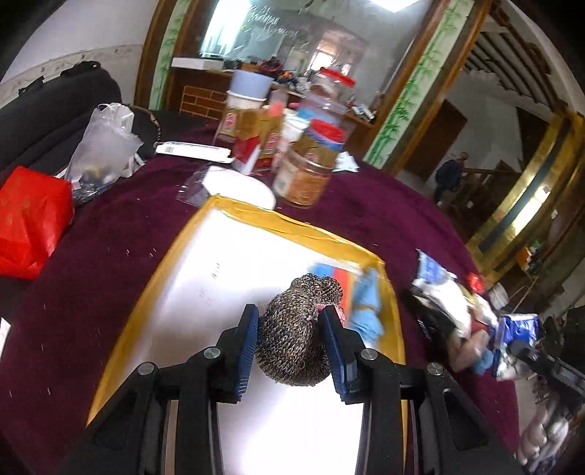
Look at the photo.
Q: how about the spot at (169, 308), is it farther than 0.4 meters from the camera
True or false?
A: False.
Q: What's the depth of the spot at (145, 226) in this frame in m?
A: 0.218 meters.
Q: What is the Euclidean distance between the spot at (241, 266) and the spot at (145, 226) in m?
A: 0.123 meters.
